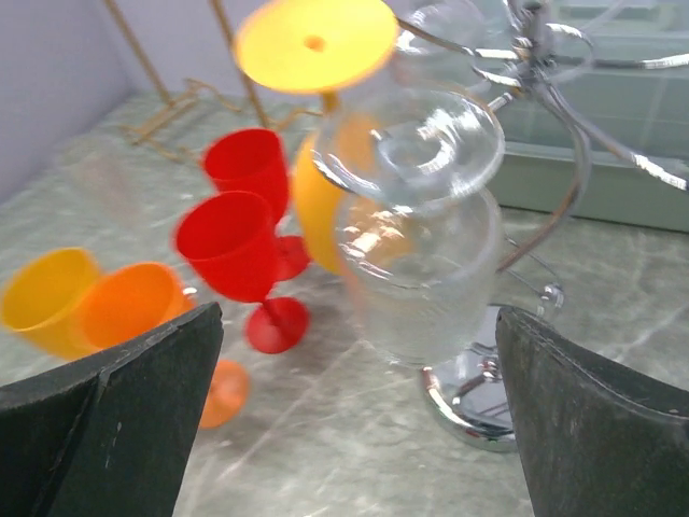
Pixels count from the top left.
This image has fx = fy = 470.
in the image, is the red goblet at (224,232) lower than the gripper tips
no
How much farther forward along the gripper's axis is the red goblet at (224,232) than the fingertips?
22 centimeters
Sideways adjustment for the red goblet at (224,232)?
14 centimeters to the left
